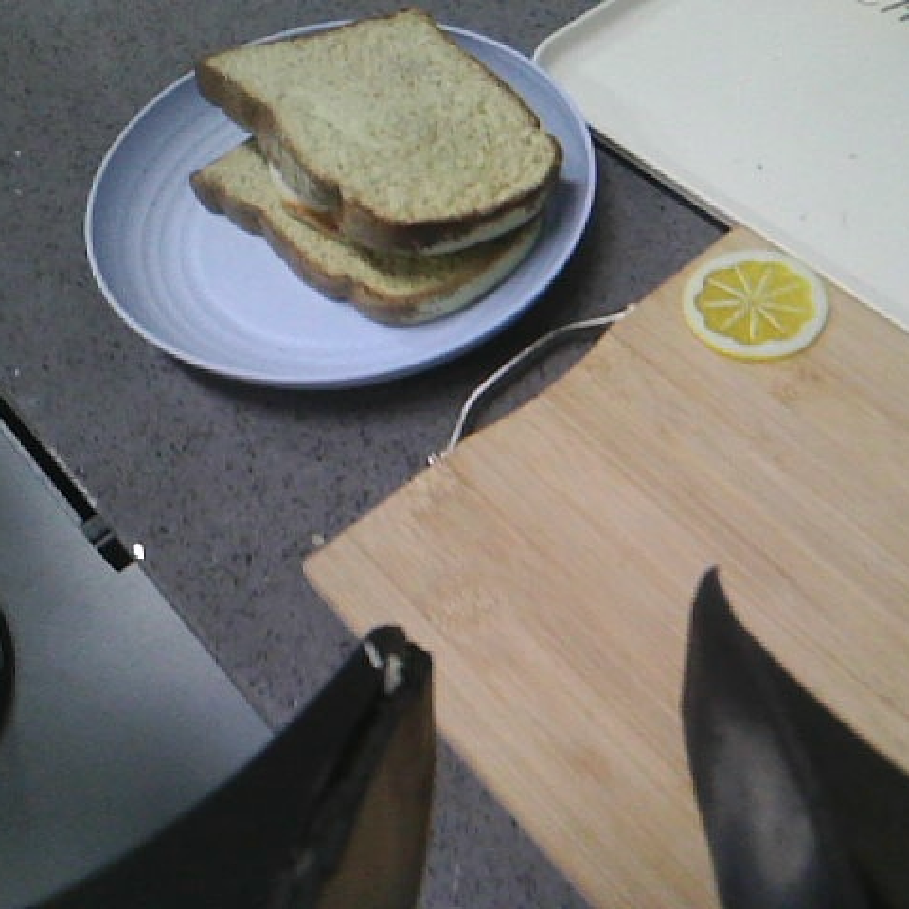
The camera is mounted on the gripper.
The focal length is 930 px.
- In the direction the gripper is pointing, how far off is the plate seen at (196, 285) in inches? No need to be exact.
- Roughly 13in
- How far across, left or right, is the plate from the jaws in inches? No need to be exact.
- 6in to the left
